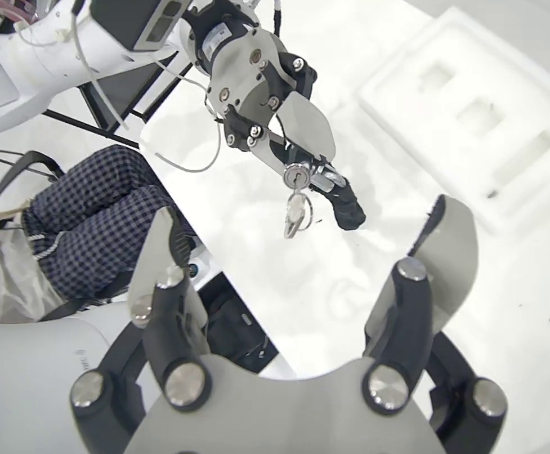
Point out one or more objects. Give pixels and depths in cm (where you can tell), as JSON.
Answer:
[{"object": "lock", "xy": [295, 175], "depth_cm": 16.8}, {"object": "white foam tray", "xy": [486, 122], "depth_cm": 34.6}, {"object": "key", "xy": [294, 215]}]

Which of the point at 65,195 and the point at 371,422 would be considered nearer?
the point at 371,422

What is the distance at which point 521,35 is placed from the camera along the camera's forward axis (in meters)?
0.764

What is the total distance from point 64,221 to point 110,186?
0.173 metres

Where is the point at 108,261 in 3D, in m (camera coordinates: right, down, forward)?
(-0.476, 0.096, 0.807)

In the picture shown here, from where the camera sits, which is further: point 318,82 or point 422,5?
point 422,5

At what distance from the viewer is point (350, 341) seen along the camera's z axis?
0.449 meters

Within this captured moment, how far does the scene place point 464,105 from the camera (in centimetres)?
35.7

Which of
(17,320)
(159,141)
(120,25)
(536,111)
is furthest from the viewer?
(17,320)

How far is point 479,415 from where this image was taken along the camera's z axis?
6.4 cm

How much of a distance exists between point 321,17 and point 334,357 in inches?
24.83

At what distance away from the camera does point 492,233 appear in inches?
14.35

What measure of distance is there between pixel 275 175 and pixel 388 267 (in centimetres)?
26.2

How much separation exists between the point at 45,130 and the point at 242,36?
2.415 m

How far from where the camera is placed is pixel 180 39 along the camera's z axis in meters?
0.240

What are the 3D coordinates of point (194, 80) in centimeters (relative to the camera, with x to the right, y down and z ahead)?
(-18.9, -33.8, 59.9)

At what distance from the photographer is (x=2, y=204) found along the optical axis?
191.6 centimetres

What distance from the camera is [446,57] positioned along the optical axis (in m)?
0.363
